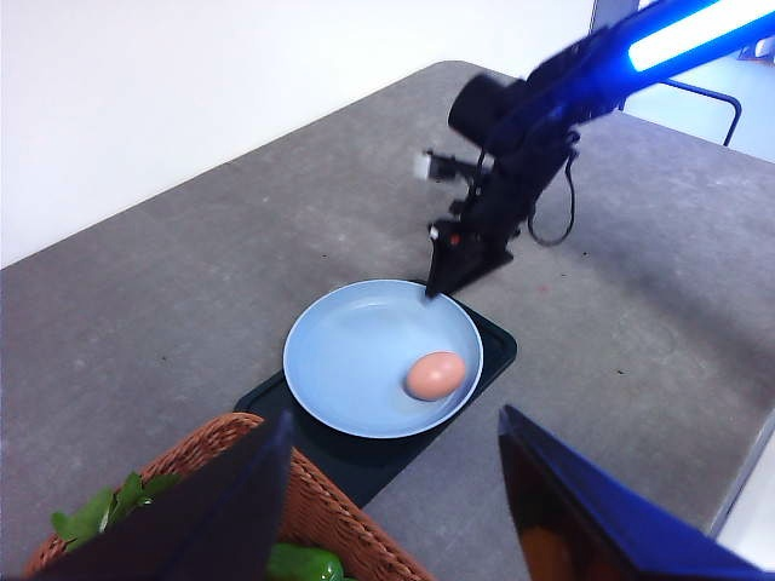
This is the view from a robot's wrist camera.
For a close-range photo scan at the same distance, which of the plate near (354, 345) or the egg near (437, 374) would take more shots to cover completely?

the plate

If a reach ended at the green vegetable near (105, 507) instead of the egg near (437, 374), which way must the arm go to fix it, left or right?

right

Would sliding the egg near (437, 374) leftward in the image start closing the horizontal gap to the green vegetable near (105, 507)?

yes

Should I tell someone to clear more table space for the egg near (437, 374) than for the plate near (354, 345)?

no

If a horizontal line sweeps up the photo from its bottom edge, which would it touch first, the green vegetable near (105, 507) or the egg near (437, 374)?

the green vegetable

